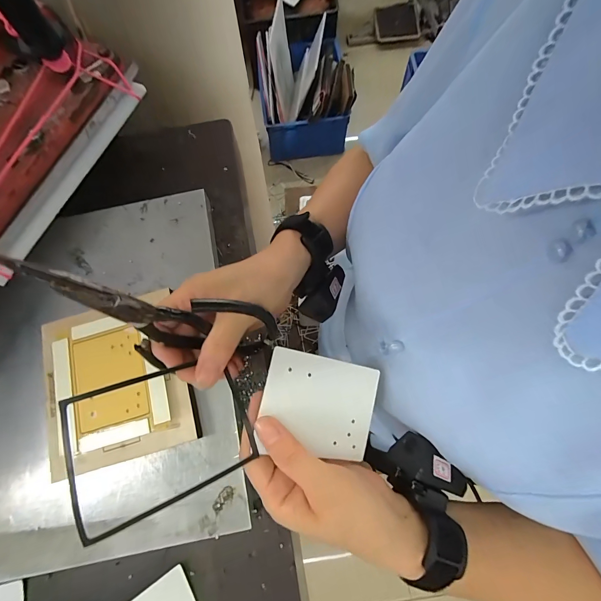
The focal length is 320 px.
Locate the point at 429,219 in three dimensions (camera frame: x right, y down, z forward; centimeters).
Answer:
(8.8, -5.6, 22.2)

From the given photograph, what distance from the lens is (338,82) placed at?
171.0cm

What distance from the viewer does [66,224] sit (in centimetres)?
43.4

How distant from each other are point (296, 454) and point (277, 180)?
70.21 inches

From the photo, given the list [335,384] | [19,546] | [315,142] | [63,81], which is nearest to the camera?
[335,384]

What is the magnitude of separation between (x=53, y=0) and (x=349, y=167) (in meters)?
0.588

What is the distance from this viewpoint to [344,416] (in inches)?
10.14

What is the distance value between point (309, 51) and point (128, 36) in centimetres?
139.8

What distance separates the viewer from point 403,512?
0.225m

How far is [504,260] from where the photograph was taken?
0.624ft

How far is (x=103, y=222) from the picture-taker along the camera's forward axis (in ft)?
1.432

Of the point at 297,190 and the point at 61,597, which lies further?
the point at 297,190

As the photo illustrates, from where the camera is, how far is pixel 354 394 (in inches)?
10.31

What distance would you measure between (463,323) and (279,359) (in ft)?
0.415

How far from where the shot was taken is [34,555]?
311mm

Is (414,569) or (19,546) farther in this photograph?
(19,546)

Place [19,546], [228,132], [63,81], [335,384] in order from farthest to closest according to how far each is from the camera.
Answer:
[228,132] → [63,81] → [19,546] → [335,384]

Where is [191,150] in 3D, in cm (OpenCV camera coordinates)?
(-17.2, -23.4, 50.3)

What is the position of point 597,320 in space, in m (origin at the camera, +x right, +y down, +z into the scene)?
(0.135, 0.009, 0.147)

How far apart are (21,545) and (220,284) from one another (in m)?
0.359

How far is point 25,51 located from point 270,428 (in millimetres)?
453

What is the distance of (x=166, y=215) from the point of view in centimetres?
43.9

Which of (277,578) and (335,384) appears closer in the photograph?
(335,384)
